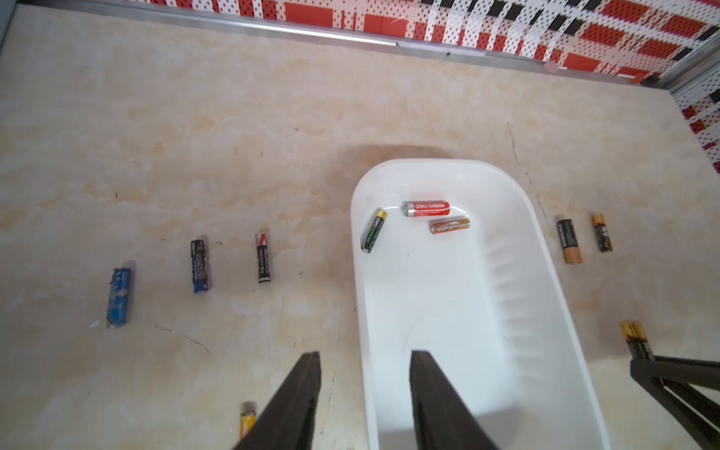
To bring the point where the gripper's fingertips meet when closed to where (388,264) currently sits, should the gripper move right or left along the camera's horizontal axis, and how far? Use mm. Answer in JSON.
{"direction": "right", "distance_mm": 24}

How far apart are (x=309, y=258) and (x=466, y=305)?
0.16 m

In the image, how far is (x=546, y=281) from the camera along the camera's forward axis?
0.21m

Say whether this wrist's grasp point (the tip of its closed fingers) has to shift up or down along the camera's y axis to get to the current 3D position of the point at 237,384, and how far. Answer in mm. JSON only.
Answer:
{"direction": "down", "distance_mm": 69}

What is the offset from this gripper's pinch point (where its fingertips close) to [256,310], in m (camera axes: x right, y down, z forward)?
(-0.093, 0.021, 0.124)

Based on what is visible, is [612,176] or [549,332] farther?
[612,176]

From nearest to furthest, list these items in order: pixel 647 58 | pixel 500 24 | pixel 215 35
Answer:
pixel 215 35 < pixel 500 24 < pixel 647 58

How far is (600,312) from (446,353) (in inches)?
7.69

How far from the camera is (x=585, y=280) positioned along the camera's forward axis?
292 millimetres

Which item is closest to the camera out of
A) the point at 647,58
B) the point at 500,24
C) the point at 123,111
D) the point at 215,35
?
the point at 123,111

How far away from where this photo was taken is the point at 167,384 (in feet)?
0.63

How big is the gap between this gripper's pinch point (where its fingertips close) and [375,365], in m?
0.14

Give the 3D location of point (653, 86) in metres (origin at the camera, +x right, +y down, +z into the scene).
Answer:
(0.576, -0.253, 0.500)

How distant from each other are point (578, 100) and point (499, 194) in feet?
1.04

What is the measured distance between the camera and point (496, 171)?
232mm

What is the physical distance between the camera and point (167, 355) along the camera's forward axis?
197 millimetres

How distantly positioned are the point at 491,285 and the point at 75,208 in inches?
15.44

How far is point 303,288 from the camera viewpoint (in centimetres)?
23.1

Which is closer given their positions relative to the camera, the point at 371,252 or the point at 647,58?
the point at 371,252

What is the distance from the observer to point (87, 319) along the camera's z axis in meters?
0.20

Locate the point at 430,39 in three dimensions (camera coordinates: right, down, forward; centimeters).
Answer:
(11.1, -28.3, 41.8)

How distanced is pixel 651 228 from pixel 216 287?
1.742 ft

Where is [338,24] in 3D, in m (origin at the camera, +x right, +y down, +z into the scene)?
(-0.039, -0.288, 0.392)

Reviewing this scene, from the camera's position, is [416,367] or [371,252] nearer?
[416,367]

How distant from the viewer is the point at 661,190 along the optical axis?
1.210 ft

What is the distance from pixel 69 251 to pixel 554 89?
0.62 meters

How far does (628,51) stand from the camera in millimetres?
450
